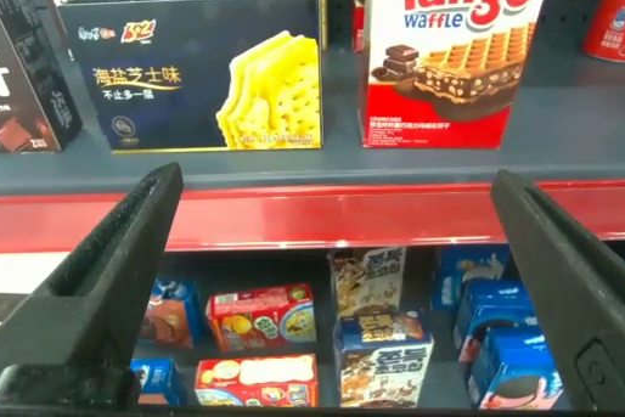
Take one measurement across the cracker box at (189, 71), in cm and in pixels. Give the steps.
Real size: about 15.8 cm
Edge pixels: (86, 79), (322, 63)
Size in pixels = sqrt((322 - 86)^2 + (79 - 63)^2) = 237 px
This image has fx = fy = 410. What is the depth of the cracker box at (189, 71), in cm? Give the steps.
Distance from the camera = focal length * real size / size in pixels = 410 * 15.8 / 237 = 27.3 cm
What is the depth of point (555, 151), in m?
0.294
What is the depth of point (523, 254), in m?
0.106
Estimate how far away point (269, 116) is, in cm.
28.3
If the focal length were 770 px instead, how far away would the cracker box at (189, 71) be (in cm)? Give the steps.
Distance from the camera = focal length * real size / size in pixels = 770 * 15.8 / 237 = 51.3 cm
